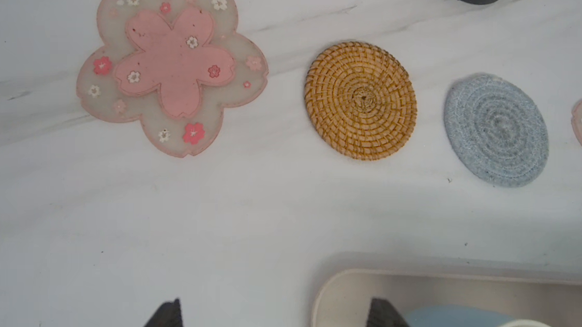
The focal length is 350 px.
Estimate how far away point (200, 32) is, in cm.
31.1
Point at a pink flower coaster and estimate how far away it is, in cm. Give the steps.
Location: (176, 66)
Opposite edges: (97, 21), (252, 99)
Span in pixels = √((252 − 97)² + (99 − 21)²) = 174 px
Real span ≈ 14.6 cm
Depth = focal length × real span ÷ span in pixels = 350 × 14.6 ÷ 174 = 29.4 cm
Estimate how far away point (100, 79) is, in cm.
28.4
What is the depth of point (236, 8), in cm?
32.8
